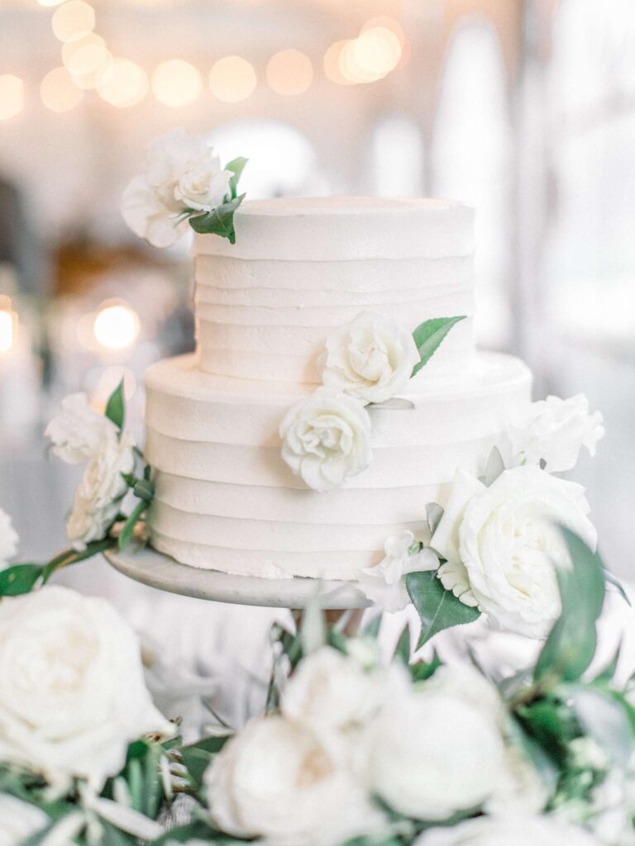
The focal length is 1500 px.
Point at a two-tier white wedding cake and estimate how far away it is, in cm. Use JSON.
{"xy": [281, 370], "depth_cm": 86.3}
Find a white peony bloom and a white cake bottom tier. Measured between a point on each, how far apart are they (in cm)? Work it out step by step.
White peony bloom: pixel (512, 545), depth ≈ 76.9 cm
White cake bottom tier: pixel (271, 502), depth ≈ 84.0 cm
Difference across the image ≈ 12.6 cm
Depth difference = 84.0 - 76.9 = 7.1 cm
Straight-line distance = √(difference across the image² + depth difference²) = √(12.6² + 7.1²) = 14.5 cm
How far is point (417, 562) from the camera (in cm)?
80.6
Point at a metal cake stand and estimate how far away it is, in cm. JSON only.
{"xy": [235, 585], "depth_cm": 83.3}
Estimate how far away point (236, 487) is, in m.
0.847
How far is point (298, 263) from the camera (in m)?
0.850
